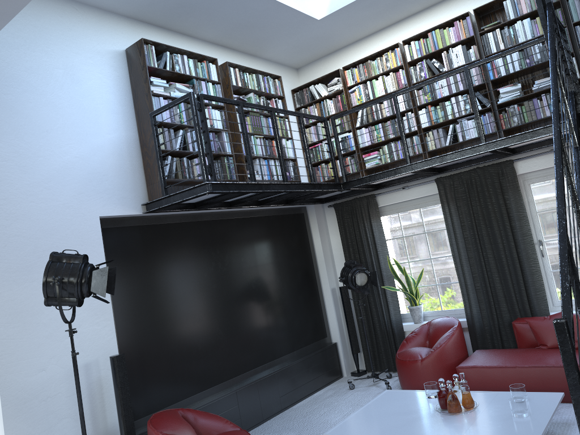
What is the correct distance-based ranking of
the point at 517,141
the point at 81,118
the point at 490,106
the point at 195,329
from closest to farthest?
the point at 81,118
the point at 517,141
the point at 195,329
the point at 490,106

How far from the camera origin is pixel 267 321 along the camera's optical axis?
610cm

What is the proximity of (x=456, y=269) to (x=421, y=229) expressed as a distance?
729 mm

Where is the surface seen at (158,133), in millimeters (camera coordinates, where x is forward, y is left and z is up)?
(4770, 1252, 608)

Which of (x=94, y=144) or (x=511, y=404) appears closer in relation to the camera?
(x=511, y=404)

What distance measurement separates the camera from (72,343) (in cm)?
348

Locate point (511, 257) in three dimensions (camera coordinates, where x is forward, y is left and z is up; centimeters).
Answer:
(573, -252, -69)

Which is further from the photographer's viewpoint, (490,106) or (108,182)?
(490,106)

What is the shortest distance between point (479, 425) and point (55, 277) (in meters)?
3.28

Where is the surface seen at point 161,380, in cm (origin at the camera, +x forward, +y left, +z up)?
(479, 123, -175)

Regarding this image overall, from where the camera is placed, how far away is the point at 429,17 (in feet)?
20.9

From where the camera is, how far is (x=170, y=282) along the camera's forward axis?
512 centimetres

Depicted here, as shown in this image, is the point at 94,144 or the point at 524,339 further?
the point at 524,339

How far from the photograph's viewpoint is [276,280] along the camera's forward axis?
21.0ft

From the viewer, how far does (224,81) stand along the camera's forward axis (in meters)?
5.96

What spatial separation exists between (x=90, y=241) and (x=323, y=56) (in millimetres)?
4430

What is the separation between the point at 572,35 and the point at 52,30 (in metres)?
5.28

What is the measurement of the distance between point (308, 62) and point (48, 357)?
5.27m

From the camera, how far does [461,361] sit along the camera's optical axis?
18.1ft

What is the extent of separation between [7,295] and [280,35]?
4323mm

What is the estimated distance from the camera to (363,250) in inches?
272

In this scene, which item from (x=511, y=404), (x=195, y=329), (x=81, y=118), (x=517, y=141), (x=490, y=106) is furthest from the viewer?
(x=490, y=106)

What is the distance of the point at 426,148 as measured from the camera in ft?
20.2
